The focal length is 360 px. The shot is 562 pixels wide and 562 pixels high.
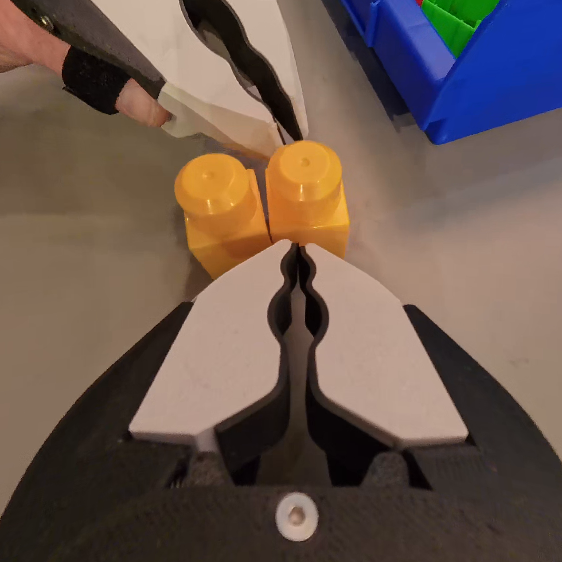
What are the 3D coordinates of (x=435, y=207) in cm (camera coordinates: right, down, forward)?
(7.9, -3.8, 17.7)

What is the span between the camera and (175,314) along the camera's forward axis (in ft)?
0.307

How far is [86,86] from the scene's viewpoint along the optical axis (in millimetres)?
139

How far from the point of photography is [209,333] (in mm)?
88

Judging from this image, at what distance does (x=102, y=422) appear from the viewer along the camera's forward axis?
6.9cm

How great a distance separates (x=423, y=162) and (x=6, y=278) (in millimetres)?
223

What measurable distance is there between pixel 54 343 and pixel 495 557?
0.599 feet

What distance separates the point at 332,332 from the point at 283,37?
0.421 feet

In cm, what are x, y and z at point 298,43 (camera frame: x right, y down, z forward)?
(1.2, -15.5, 22.5)

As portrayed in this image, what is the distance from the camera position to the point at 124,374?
78mm

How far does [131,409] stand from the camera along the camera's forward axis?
2.81 inches

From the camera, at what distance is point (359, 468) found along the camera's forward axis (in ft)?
0.241

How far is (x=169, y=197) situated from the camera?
7.63 inches

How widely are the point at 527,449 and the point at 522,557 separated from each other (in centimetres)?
2.1

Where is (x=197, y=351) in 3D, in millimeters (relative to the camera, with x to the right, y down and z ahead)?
(-19, 16, 83)

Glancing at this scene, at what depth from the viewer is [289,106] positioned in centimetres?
14.8
